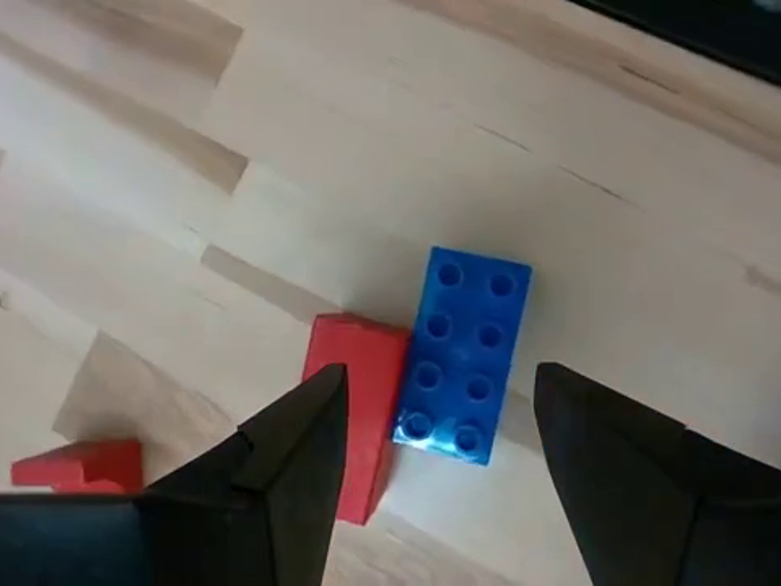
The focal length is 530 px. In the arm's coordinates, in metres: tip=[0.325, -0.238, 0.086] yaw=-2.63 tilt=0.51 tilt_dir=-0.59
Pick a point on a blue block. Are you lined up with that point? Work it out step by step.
Blue block: at (475, 285)
Where the gripper would land: (471, 376)
Gap right in the image ≈ 0.002 m
Gap up in the image ≈ 0.028 m
Image right, in the arm's axes = (cos(yaw), sin(yaw)) = (cos(-2.63), sin(-2.63)) = (-0.872, -0.490)
Image up, in the arm's axes = (-sin(yaw), cos(yaw)) = (0.490, -0.872)
Move = gap right · image right + gap up · image up = 0.002 · (-0.872, -0.490) + 0.028 · (0.490, -0.872) = (0.012, -0.025) m
New position = tip + move = (0.325, -0.238) + (0.012, -0.025) = (0.337, -0.263) m
Distance to move = √(0.012² + (-0.025)²) = 0.028 m
Lined up (within 0.02 m)? 0.028 ≥ 0.02, so no
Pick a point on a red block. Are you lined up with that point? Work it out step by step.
Red block: at (91, 466)
Where the gripper would land: (471, 376)
Gap right in the image ≈ -0.132 m
Gap up in the image ≈ -0.033 m
Image right, in the arm's axes = (cos(yaw), sin(yaw)) = (cos(-2.63), sin(-2.63)) = (-0.872, -0.490)
Image up, in the arm's axes = (-sin(yaw), cos(yaw)) = (0.490, -0.872)
Move = gap right · image right + gap up · image up = -0.132 · (-0.872, -0.490) + (-0.033) · (0.490, -0.872) = (0.099, 0.093) m
New position = tip + move = (0.325, -0.238) + (0.099, 0.093) = (0.424, -0.145) m
Distance to move = √(0.099² + 0.093²) = 0.136 m
Lined up (within 0.02 m)? 0.136 ≥ 0.02, so no
